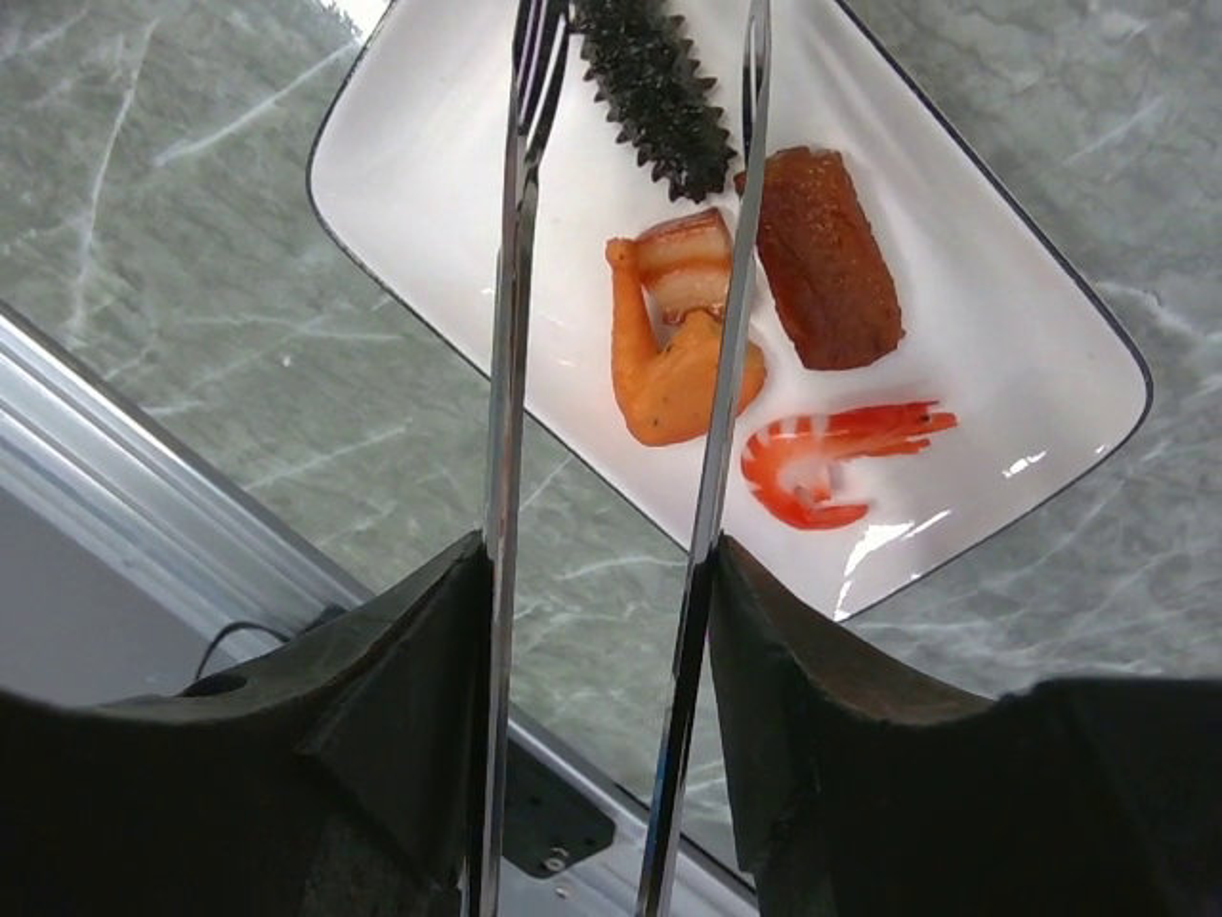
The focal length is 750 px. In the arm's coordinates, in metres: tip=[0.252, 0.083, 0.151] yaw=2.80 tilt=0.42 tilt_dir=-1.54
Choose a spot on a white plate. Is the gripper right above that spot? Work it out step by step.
White plate: pixel (442, 182)
Where the gripper would land: (668, 354)
Gap right in the picture ≈ -0.078 m
Gap up in the picture ≈ 0.051 m
Picture right, in the arm's axes = (cos(yaw), sin(yaw)) = (cos(2.80), sin(2.80)) = (-0.942, 0.335)
Picture up, in the arm's axes = (-sin(yaw), cos(yaw)) = (-0.335, -0.942)
Move = gap right × picture right + gap up × picture up = -0.078 × (-0.942, 0.335) + 0.051 × (-0.335, -0.942) = (0.056, -0.074) m
Target = tip + move = (0.252, 0.083) + (0.056, -0.074) = (0.308, 0.009) m
Length of the move = √(0.056² + (-0.074)²) = 0.093 m
Lined up (within 0.02 m)? 0.093 ≥ 0.02, so no
